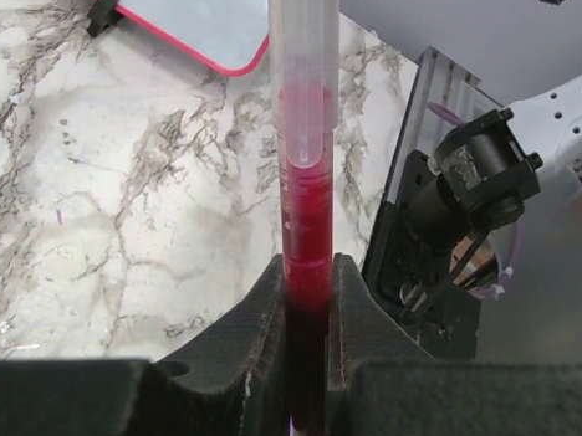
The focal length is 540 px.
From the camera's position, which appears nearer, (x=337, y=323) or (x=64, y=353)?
(x=337, y=323)

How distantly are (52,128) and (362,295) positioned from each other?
1.238ft

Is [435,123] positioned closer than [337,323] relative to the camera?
No

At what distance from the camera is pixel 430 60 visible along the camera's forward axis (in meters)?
0.72

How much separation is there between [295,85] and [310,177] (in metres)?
0.02

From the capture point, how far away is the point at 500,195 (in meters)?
0.42

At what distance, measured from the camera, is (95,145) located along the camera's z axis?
1.416ft

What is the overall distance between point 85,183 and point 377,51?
1.366ft

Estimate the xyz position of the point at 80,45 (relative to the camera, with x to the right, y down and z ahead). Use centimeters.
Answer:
(-18.0, -14.9, 47.4)

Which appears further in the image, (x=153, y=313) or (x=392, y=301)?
(x=392, y=301)

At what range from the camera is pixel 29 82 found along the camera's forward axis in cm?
43.4

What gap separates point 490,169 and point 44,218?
33.6 centimetres

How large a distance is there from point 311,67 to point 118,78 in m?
0.43

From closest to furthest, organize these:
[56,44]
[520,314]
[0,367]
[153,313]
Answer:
[0,367]
[153,313]
[56,44]
[520,314]

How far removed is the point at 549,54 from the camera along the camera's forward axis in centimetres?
67.4

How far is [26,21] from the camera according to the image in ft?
1.51

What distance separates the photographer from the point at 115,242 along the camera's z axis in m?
0.40

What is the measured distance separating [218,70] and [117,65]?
86 mm

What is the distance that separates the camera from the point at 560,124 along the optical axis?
1.333ft

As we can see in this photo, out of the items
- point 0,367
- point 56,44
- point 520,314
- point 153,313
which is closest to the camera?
point 0,367

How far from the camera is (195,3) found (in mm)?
479

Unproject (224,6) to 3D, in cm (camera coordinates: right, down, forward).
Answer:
(-5.8, -18.9, 48.0)

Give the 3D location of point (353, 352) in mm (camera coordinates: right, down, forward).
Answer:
(10, 20, 82)
